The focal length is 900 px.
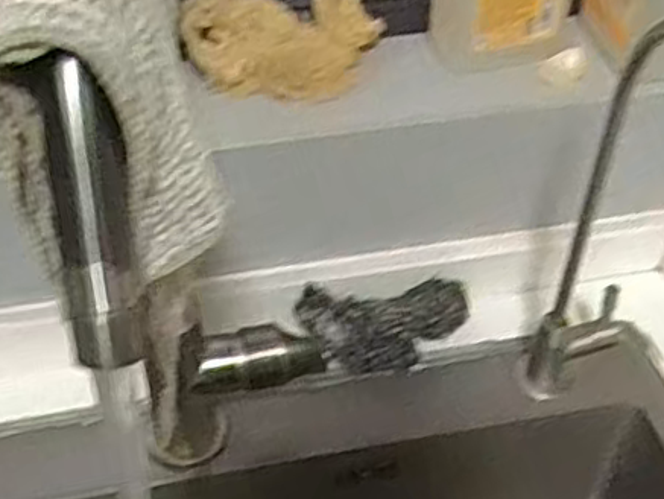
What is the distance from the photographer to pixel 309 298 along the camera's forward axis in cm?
64.7

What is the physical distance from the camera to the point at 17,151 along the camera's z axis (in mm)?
278

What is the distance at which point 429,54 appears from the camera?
0.662m

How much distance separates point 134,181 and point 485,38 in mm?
397

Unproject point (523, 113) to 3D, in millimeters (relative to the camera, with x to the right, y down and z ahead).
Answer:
(129, -91, 612)

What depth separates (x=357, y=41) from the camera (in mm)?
621

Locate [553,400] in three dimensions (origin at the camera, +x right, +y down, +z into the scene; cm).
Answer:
(16.0, 10.9, 64.5)

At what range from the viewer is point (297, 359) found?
0.562 meters

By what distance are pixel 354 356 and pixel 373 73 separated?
0.208 meters

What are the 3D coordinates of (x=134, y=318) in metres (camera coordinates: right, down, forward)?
(-0.062, 0.022, 0.280)

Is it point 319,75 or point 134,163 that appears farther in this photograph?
point 319,75

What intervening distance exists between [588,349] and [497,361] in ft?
0.218

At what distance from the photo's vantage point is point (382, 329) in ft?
2.048

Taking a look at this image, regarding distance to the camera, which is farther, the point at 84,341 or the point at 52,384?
the point at 52,384

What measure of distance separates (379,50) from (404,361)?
0.754ft

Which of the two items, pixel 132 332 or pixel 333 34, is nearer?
pixel 132 332

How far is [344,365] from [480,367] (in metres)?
0.101

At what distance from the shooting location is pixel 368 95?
2.146 ft

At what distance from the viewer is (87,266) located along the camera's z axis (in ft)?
0.881

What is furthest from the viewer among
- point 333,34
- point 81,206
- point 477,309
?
point 477,309

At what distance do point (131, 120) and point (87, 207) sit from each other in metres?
0.029

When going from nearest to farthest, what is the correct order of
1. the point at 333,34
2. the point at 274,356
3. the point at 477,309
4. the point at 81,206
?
the point at 81,206 → the point at 274,356 → the point at 333,34 → the point at 477,309

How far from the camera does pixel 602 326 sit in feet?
2.047
